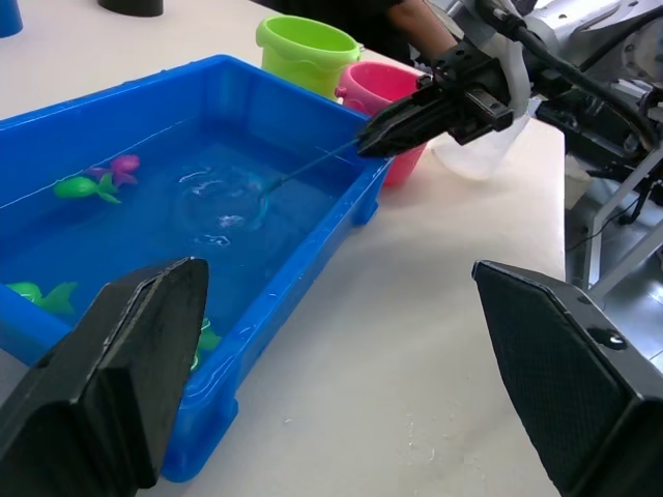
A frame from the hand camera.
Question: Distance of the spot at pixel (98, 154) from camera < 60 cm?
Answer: Yes.

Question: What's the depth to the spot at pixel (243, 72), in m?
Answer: ~0.34 m.

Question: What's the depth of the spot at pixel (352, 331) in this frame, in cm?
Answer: ~26 cm.

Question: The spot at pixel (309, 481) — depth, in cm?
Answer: ~18 cm.

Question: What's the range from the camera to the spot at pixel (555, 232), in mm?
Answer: ~419 mm.

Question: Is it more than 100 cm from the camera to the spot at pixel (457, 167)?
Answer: No.

